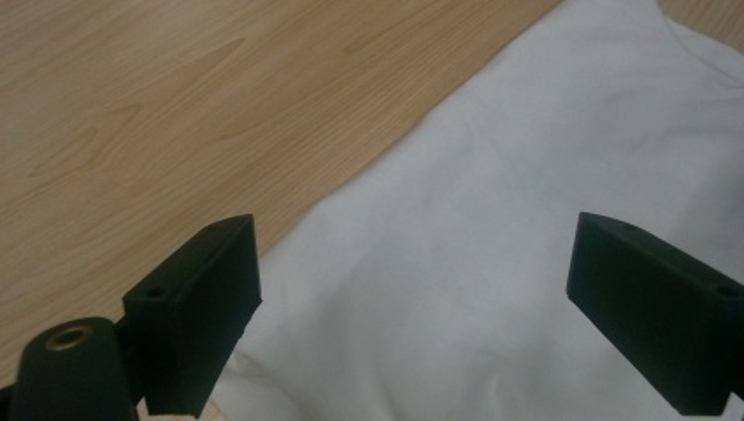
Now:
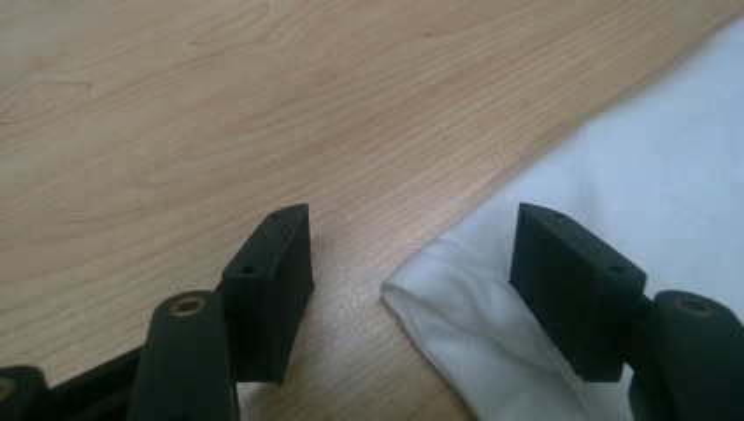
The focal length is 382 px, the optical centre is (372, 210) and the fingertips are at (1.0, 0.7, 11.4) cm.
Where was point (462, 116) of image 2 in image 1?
[245, 204]
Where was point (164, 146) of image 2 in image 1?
[8, 269]
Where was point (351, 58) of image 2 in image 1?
[162, 168]
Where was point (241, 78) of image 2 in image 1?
[72, 200]
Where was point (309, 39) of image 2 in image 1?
[128, 156]
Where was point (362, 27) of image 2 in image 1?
[171, 138]
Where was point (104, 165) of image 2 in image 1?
out of view
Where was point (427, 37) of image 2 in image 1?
[223, 140]
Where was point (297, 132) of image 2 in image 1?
[117, 239]
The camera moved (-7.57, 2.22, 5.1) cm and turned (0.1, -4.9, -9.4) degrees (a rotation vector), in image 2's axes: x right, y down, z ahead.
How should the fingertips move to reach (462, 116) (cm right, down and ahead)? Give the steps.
Same point in image 1: (245, 204)
Lens distortion: small
Corrected for the turn = (245, 204) rotated by (-0.1, 4.9, 9.4) degrees = (283, 187)
Disparity in x = 283 - 462 = -179 px
Pixels from centre = 283 - 372 = -89 px
Depth = (focal length * move right - pixels from centre * move ahead) / disparity = (382 * (-7.57) - (-89) * 5.1) / (-179) = (-2891.74 - (-453.9)) / (-179) = -2437.84 / (-179) = 13.6 cm
Right of the camera = (x - centre x) * depth / focal length = (462 - 372) * 13.6 / 382 = 3.2 cm
Down from the camera = (y - centre y) * depth / focal length = (116 - 210) * 13.6 / 382 = -3.3 cm
From the fingertips = (right, down, depth) - fingertips = (3.2, -3.3, 13.6) - (1.0, 0.7, 11.4) = (2.2, -4.0, 2.2) cm
Is that point where the fingertips would close? no
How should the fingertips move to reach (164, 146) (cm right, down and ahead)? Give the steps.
Same point in image 1: (8, 269)
Lens distortion: small
Corrected for the turn = (8, 269) rotated by (-0.1, 4.9, 9.4) degrees = (61, 212)
Disparity in x = 61 - 164 = -103 px
Pixels from centre = 61 - 372 = -311 px
Depth = (focal length * move right - pixels from centre * move ahead) / disparity = (382 * (-7.57) - (-311) * 5.1) / (-103) = (-2891.74 - (-1586.1)) / (-103) = -1305.64 / (-103) = 12.7 cm
Right of the camera = (x - centre x) * depth / focal length = (164 - 372) * 12.7 / 382 = -6.9 cm
Down from the camera = (y - centre y) * depth / focal length = (146 - 210) * 12.7 / 382 = -2.1 cm
From the fingertips = (right, down, depth) - fingertips = (-6.9, -2.1, 12.7) - (1.0, 0.7, 11.4) = (-7.9, -2.8, 1.3) cm
Is that point where the fingertips would close? no
